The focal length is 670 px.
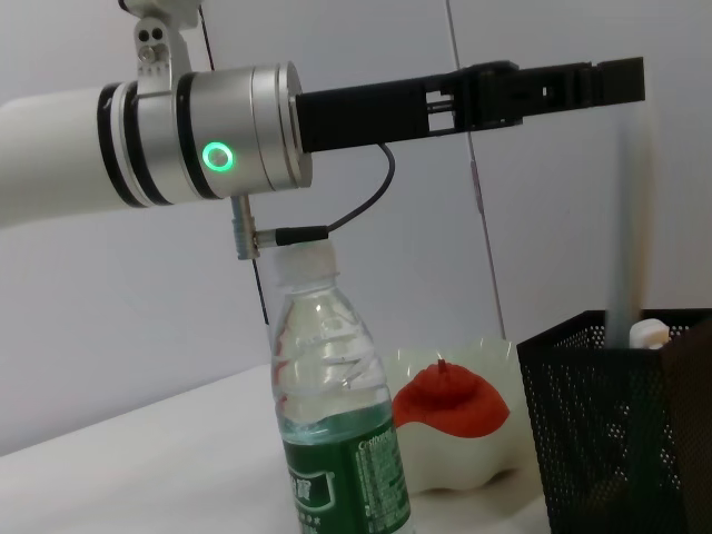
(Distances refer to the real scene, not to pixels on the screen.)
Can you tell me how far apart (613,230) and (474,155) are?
0.145m

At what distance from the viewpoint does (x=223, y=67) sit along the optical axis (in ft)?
2.882

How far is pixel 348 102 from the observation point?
30.7 cm

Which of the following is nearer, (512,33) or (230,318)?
(512,33)

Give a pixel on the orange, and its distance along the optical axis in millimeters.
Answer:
[451,406], 451 millimeters

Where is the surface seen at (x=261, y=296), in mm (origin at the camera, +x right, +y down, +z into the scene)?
(-140, 38, 925)

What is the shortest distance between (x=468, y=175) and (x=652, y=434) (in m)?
0.362

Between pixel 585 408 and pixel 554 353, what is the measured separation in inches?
1.11

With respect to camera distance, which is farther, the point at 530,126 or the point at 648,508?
the point at 530,126

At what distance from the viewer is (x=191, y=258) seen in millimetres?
869

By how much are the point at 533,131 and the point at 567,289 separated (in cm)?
13.4

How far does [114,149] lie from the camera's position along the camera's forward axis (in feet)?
1.018

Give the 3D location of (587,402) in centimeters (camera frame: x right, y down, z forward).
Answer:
(10.2, 6.1, 30.8)

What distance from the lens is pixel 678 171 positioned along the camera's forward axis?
18.73 inches

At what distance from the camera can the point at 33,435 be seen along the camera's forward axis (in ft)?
2.484

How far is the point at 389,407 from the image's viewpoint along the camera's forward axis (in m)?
0.346

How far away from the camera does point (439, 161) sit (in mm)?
638

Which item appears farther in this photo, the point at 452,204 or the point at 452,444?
the point at 452,204

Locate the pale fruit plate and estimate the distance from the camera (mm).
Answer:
(473, 473), 406 mm
